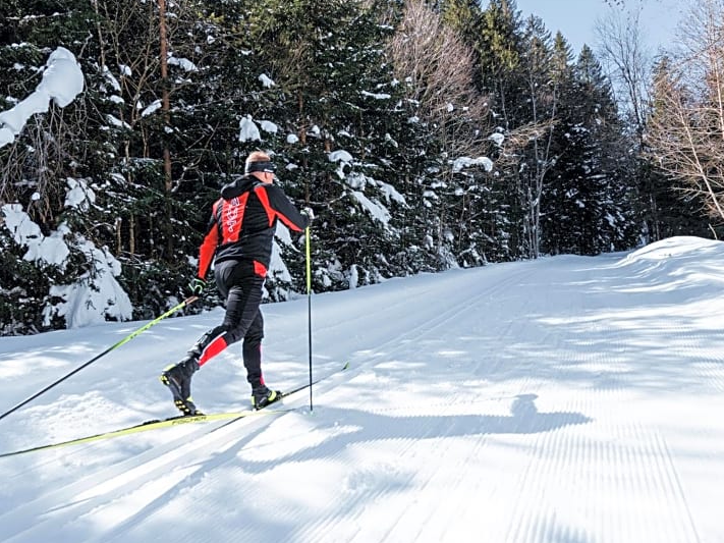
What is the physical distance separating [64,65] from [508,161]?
2089 centimetres

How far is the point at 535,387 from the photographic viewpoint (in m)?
3.16

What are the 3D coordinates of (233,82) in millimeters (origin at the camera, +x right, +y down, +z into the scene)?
(-2698, -4014, 9721)

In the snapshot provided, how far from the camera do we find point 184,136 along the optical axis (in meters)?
9.25

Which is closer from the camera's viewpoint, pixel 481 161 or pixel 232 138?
pixel 232 138

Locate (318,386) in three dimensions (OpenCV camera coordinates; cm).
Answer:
(-34, 93, 363)

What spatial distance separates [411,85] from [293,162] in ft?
25.2

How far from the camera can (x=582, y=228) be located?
111 ft

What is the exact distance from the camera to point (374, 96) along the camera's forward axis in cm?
1261

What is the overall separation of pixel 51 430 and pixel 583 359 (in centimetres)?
395

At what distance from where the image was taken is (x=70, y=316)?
6642 mm

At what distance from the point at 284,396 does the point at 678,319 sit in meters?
4.37

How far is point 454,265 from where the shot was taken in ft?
61.9

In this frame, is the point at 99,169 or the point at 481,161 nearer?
the point at 99,169

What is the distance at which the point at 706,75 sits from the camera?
1236cm

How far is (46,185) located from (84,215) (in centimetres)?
59

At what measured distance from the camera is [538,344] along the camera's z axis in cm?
433

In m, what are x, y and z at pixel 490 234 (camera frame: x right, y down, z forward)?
(7.41, -2.10, 25.63)

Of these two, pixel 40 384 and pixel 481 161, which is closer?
pixel 40 384

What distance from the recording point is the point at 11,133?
5754mm

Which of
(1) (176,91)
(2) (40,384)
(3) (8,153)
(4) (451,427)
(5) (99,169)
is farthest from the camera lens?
(1) (176,91)

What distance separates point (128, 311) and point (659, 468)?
7051 millimetres

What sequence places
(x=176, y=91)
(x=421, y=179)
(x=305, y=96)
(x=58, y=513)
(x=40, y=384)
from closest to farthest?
(x=58, y=513) → (x=40, y=384) → (x=176, y=91) → (x=305, y=96) → (x=421, y=179)
